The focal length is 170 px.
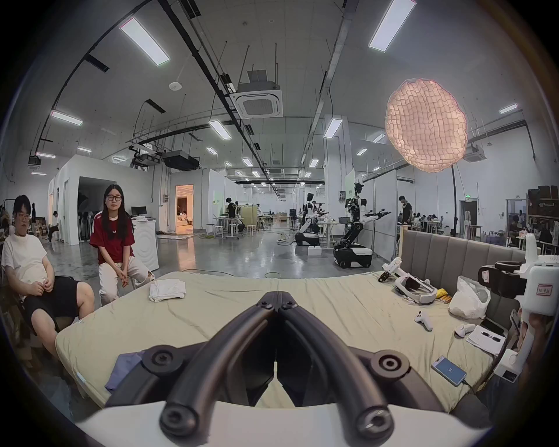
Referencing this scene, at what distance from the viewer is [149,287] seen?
81.4 centimetres

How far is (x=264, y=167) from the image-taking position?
770.5 centimetres

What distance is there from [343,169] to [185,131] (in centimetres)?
580.2

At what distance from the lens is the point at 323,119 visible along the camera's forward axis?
18.874ft

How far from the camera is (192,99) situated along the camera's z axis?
3994 mm

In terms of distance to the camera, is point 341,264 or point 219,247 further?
point 219,247

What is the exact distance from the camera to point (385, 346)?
412mm

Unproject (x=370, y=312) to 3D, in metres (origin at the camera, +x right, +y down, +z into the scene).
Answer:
(0.445, 0.434, 0.655)

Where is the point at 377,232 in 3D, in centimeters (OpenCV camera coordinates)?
(215.8, 19.4, 324.8)

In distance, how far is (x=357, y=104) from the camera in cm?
451.9

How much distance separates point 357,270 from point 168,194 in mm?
7910

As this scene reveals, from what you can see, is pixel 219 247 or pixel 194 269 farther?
pixel 219 247

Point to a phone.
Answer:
(449, 371)

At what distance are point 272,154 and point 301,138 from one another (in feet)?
5.79

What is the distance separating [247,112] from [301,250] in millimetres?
3548

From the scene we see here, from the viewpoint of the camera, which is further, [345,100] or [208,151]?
[208,151]

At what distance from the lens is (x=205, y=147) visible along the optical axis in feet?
21.88

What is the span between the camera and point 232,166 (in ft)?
24.62
